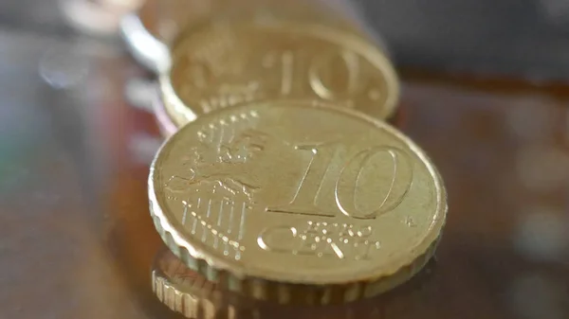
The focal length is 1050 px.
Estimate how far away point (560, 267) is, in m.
0.08
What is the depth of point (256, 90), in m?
0.08
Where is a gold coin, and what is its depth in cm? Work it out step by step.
Position in the image: (297, 203)
Endpoints: (149, 186), (442, 217)
Apparent size = √((442 - 149)² + (217 - 186)²) = 295 px
True size ≈ 1.9 cm
Distance = focal length · true size / apparent size = 1050 · 1.9 / 295 = 6.8 cm
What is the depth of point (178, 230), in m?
0.07
